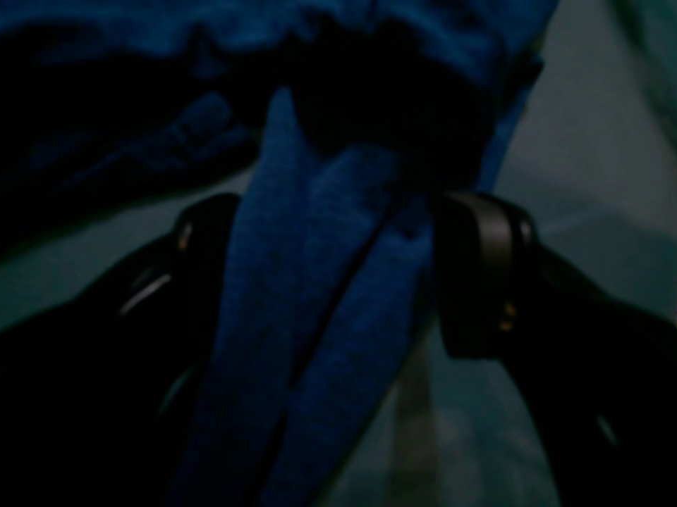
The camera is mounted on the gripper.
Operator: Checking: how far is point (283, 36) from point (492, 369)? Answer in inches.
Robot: 5.4 inches.
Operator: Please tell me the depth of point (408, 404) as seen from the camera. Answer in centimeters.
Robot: 13.8 centimeters.
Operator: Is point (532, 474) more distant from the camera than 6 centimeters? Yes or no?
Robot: Yes.
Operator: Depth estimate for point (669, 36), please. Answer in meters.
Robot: 0.192 meters.
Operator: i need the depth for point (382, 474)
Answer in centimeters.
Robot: 13.4 centimeters.
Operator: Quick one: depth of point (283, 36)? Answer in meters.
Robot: 0.108 meters.
